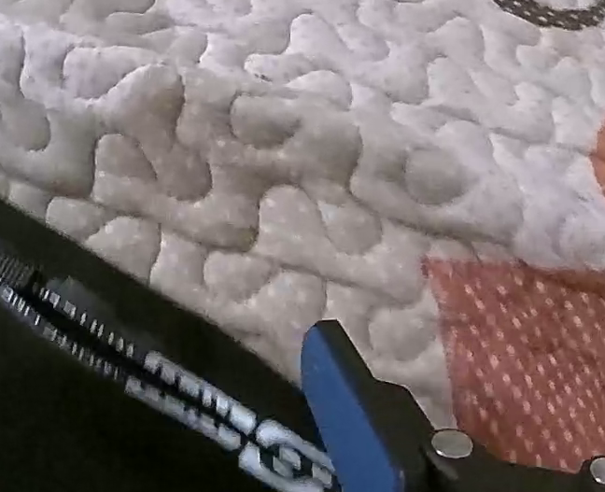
Depth-wise, of point x=510, y=327 and point x=76, y=288, the nearer is point x=76, y=288.
Looking at point x=585, y=335 and point x=102, y=476, what sits nearer the lens is point x=102, y=476.
The range from the camera to point x=342, y=316 is 0.151 meters.
